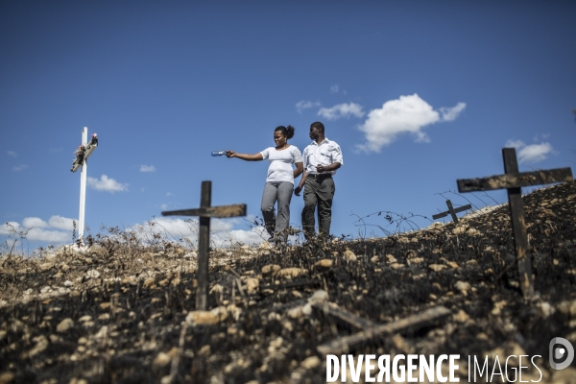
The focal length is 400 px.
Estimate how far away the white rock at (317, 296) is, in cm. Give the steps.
Edges: (307, 299), (328, 294)
Real size ≈ 16.1 cm
Apparent size = sqrt((328 - 307)^2 + (299 - 294)^2) = 22 px
Distance = focal length * real size / apparent size = 400 * 16.1 / 22 = 292.7 cm
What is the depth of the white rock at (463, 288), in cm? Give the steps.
Edges: (454, 283), (467, 293)
Real size ≈ 13.0 cm
Apparent size = sqrt((467 - 454)^2 + (293 - 283)^2) = 16 px
Distance = focal length * real size / apparent size = 400 * 13.0 / 16 = 325.0 cm
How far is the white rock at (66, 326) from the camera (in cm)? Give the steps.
Edges: (56, 331), (72, 320)
Real size ≈ 15.4 cm
Apparent size = sqrt((72 - 56)^2 + (331 - 320)^2) = 19 px
Distance = focal length * real size / apparent size = 400 * 15.4 / 19 = 324.2 cm
